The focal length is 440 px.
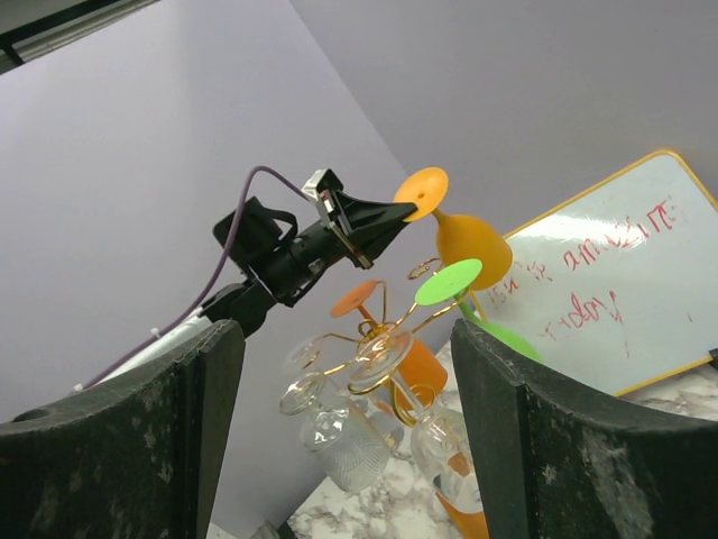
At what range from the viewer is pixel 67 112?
0.766m

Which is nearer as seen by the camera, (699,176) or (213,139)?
(699,176)

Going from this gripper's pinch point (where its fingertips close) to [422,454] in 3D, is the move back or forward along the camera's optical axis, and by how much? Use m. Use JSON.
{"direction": "forward", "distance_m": 0.265}

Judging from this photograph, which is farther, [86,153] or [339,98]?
[339,98]

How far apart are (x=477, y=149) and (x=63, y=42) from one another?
8.410ft

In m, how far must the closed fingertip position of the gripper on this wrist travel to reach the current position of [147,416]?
0.074

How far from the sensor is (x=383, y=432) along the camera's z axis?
0.463 m

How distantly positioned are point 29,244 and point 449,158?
31.35 inches

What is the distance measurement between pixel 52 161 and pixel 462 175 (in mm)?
775

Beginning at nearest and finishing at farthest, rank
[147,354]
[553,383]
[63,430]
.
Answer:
[63,430]
[553,383]
[147,354]

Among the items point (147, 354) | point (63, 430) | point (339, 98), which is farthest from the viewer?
point (339, 98)

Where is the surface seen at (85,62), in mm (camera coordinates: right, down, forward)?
(-499, -379, 783)

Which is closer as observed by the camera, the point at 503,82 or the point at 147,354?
the point at 147,354

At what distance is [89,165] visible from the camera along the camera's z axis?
775 millimetres

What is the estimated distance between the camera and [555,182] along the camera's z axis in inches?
30.85

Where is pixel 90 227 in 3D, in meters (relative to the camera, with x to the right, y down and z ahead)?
(-0.481, -0.080, 0.769)

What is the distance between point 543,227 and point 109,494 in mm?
694

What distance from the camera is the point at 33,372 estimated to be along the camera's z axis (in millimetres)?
719

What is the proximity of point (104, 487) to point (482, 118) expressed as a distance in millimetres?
842

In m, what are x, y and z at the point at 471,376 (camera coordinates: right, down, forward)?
(0.030, 0.029, 0.121)

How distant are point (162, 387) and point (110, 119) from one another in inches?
34.36

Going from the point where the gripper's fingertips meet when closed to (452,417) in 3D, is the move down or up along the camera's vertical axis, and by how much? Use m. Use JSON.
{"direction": "down", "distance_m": 0.119}

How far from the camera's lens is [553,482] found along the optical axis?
0.068 meters

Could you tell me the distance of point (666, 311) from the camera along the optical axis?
589mm

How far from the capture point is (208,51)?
0.880 metres

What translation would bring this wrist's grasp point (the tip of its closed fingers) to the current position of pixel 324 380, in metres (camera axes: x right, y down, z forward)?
(-0.031, 0.084, 0.276)

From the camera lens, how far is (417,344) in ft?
1.973
